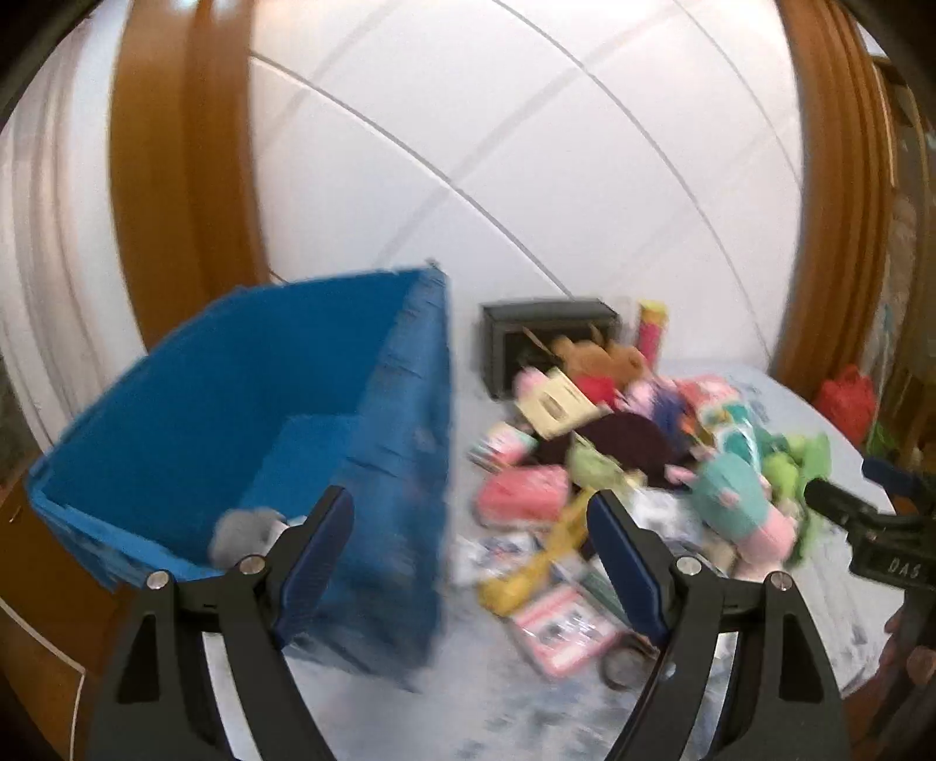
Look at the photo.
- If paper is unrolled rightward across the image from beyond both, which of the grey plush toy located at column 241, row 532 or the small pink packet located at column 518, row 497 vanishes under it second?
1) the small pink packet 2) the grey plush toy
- 1)
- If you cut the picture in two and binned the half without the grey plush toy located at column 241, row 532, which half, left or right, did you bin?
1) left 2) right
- 2)
